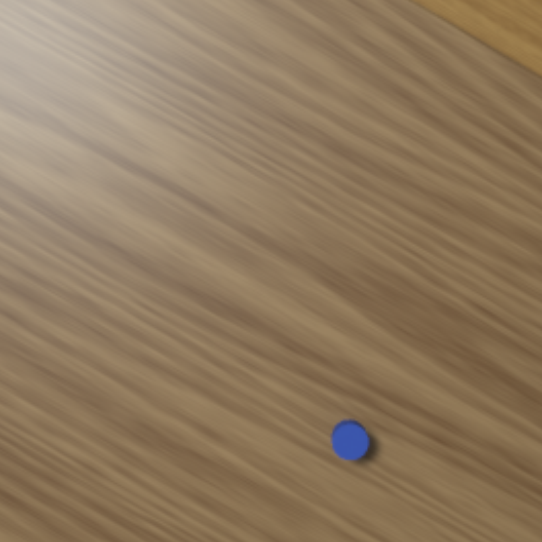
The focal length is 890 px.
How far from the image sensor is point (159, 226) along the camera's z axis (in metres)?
0.417

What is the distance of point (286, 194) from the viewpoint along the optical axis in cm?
41.4

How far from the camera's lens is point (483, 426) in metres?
0.410

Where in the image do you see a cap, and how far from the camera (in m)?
[350, 440], 0.400 m

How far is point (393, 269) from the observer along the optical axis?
1.351 ft

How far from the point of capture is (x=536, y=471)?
409mm

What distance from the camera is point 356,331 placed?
41.3cm
